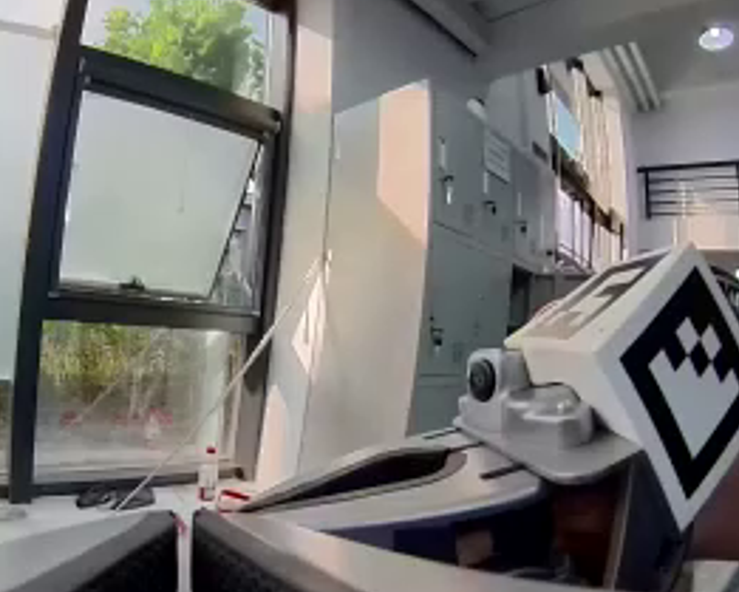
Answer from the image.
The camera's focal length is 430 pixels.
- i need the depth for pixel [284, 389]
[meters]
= 1.597
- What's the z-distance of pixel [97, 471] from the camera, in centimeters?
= 122.4
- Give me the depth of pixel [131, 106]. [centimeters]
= 127.6
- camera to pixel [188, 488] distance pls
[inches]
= 56.1
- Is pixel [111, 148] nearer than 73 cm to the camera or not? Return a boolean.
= false
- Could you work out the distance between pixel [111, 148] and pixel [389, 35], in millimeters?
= 1371
